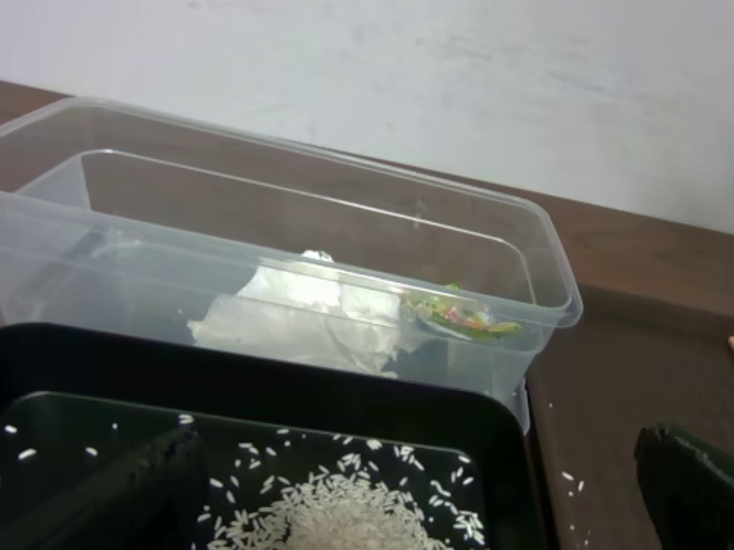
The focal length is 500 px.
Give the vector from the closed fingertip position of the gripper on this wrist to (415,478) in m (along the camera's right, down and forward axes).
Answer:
(0.017, 0.075, 0.169)

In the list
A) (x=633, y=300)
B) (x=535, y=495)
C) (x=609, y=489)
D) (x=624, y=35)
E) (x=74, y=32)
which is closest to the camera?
(x=535, y=495)

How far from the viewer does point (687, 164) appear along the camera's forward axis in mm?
575

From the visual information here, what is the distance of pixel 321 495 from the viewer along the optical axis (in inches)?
9.78

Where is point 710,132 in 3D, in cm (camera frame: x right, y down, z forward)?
(41.1, -17.2, 55.2)

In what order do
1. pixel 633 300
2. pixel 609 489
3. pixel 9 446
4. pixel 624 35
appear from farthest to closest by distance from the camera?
pixel 624 35, pixel 633 300, pixel 609 489, pixel 9 446

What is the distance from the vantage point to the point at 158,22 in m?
0.536

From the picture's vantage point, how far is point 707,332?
0.419 meters

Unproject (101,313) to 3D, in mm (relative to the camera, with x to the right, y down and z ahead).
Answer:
(-137, 20, 272)

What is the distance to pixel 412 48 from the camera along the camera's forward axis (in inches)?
20.85

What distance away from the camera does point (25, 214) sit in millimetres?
232

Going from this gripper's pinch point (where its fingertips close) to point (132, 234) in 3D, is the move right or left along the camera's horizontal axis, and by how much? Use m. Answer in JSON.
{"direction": "left", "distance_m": 0.112}

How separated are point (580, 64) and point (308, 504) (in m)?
0.515

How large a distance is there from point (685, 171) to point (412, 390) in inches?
20.70

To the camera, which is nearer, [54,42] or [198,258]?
[198,258]

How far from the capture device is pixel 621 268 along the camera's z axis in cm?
49.6

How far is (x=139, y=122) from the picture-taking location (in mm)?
338

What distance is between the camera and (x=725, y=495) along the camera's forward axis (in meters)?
0.061

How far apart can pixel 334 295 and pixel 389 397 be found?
0.065 meters

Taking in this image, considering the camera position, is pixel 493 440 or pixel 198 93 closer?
pixel 493 440

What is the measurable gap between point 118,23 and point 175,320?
0.424 m

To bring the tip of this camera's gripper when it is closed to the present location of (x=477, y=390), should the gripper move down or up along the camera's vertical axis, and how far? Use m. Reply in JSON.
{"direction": "down", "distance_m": 0.030}

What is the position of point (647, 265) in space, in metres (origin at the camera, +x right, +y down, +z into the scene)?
(0.306, -0.011, 0.512)

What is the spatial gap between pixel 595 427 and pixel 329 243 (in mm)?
225

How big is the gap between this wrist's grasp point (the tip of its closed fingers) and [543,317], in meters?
0.160

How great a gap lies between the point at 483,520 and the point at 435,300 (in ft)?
0.387

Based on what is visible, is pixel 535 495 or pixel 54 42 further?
pixel 54 42
